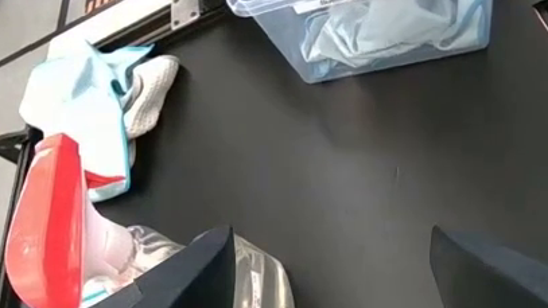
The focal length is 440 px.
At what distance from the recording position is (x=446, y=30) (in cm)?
43.1

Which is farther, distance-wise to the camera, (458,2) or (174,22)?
(174,22)

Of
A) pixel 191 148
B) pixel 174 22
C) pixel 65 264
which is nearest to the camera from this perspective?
pixel 65 264

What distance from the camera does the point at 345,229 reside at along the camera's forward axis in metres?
0.43

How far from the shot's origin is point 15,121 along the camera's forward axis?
8.089 ft

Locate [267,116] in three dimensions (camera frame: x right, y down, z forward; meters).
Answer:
(-0.008, -0.046, 0.543)

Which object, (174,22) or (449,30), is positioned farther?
(174,22)

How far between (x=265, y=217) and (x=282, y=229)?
0.03m

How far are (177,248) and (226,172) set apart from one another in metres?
0.24

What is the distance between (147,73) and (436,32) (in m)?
0.38

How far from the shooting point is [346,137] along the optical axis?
477 millimetres

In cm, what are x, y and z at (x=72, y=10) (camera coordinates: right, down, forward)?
(-125.0, -89.0, 279.2)

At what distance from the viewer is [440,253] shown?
3.87 inches

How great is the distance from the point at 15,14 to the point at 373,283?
348.1 centimetres

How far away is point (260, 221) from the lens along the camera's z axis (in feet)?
1.55

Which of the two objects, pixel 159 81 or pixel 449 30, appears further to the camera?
pixel 159 81

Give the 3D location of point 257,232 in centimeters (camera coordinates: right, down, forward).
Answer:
(-1.7, 8.4, 46.8)

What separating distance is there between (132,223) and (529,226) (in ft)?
1.45

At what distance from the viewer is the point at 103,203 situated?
0.59 metres

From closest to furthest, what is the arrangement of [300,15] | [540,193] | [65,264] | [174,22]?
1. [65,264]
2. [540,193]
3. [300,15]
4. [174,22]

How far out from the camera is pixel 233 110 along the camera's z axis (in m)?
0.57

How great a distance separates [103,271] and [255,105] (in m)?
0.35

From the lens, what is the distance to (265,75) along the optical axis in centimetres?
57.6
